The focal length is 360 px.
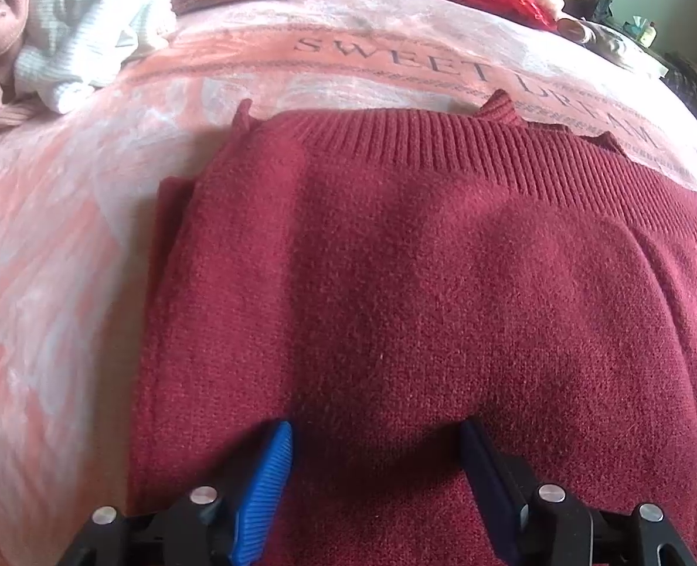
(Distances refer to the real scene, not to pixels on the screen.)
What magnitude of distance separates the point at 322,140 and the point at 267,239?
0.069 m

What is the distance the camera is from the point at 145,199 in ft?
0.579

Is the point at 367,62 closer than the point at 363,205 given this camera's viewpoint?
No

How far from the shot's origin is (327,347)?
111mm

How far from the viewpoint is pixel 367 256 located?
0.420ft

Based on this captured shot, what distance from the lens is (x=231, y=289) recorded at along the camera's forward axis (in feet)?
0.378

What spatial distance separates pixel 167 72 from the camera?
26.9 centimetres

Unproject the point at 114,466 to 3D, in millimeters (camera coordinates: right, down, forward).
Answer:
(-96, 68, 107)

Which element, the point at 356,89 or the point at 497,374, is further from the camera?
the point at 356,89

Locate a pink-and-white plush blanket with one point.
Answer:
(12,297)

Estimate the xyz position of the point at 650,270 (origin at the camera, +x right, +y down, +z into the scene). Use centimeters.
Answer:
(16.2, -1.4, 14.4)

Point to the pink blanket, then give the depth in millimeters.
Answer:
(81, 261), 154 millimeters

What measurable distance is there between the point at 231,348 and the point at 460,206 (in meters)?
0.107

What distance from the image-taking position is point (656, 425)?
3.84 inches

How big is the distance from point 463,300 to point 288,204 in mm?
76

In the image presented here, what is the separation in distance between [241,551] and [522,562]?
0.197 ft

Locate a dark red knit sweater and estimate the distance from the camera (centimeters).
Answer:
(463, 297), 12.1 centimeters

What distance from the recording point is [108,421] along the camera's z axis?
116 millimetres

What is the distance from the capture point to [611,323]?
12.2 cm

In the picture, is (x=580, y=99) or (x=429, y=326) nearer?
(x=429, y=326)
